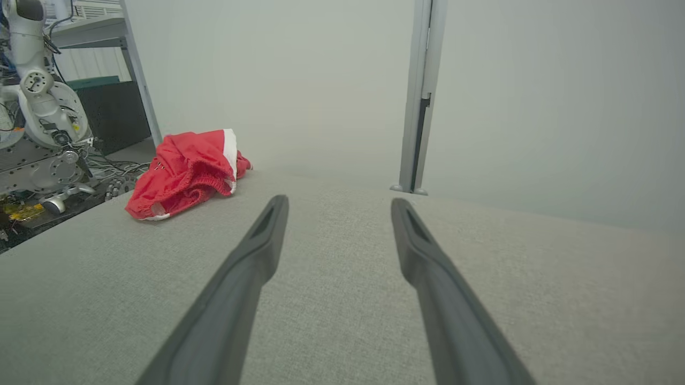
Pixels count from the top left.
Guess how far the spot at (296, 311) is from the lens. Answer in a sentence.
It's roughly 24.3cm from the lens.

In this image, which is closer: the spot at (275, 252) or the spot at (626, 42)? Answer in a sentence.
The spot at (275, 252) is in front.

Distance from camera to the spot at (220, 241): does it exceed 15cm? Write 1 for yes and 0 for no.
1

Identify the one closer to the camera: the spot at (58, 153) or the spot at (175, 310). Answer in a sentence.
Pretty sure it's the spot at (175, 310).

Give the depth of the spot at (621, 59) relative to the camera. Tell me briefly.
47.4cm.

